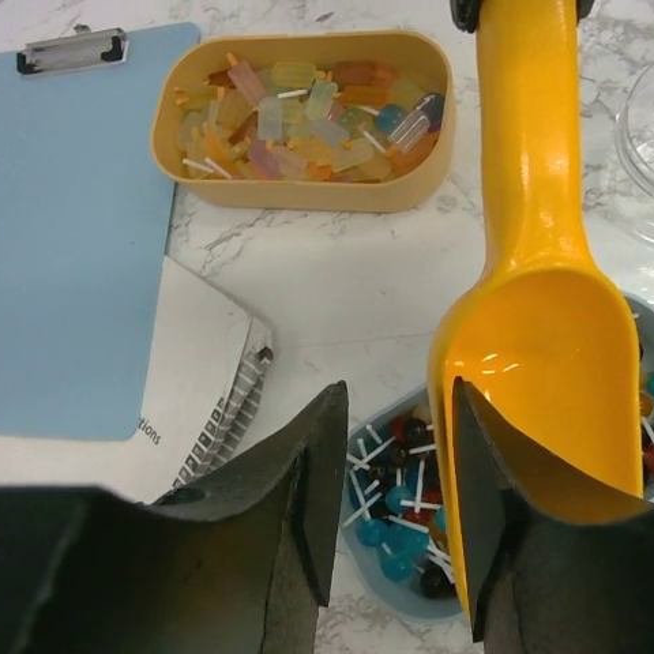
<question>Suppose you drive the end effector forward by 0.05 m. Would you still come up short of the orange scoop? Return JSON.</question>
<answer>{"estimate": false}</answer>
<question>Looking at the image, is the orange scoop situated on the gripper's left or right? Return JSON.</question>
<answer>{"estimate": "right"}</answer>
